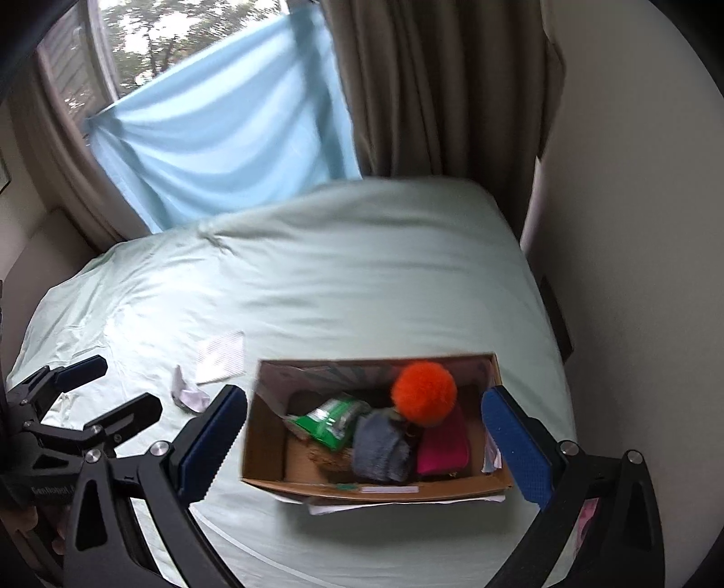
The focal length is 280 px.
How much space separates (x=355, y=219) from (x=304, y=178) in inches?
18.63

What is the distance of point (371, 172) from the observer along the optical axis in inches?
28.96

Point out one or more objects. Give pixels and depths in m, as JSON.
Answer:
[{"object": "orange pompom", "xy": [423, 392], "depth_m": 0.282}, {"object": "white folded cloth", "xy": [222, 355], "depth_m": 0.497}, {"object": "pink pouch", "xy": [441, 448], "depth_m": 0.297}, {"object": "green packet", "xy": [333, 421], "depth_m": 0.321}, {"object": "grey cloth", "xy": [380, 448], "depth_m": 0.293}, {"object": "open cardboard box", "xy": [265, 434], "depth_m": 0.331}]

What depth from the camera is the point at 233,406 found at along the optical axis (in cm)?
9.5

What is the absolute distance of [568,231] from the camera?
1.731ft

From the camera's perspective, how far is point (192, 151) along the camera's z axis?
0.821 meters

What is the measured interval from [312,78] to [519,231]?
839 mm

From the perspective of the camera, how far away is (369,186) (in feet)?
2.174

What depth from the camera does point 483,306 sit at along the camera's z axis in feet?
1.491

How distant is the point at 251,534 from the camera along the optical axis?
29.2cm

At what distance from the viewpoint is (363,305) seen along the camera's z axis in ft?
1.662

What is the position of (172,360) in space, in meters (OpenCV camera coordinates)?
(-0.425, 0.115, 0.509)

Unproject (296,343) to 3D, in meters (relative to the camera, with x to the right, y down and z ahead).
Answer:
(-0.118, 0.061, 0.487)

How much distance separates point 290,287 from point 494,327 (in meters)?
0.402

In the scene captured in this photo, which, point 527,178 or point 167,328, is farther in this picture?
point 527,178

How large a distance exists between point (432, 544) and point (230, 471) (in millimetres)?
327

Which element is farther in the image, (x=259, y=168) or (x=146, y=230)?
(x=146, y=230)

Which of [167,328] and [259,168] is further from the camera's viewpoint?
[259,168]
